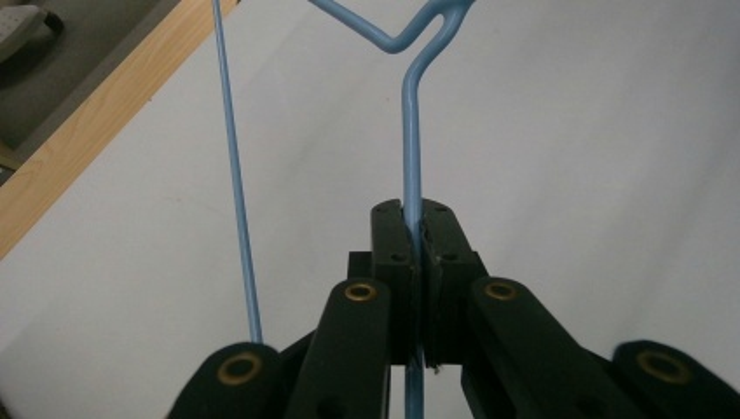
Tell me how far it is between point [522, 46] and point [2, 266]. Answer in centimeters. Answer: I get 42.2 cm.
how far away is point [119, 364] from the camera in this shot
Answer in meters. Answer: Around 0.242 m.
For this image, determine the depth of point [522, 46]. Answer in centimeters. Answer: The depth is 26.5 cm.
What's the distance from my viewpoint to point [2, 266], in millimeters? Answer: Close to 290 mm.
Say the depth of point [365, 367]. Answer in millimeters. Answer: It's about 46 mm away.
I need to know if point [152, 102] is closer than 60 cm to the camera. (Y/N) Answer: Y
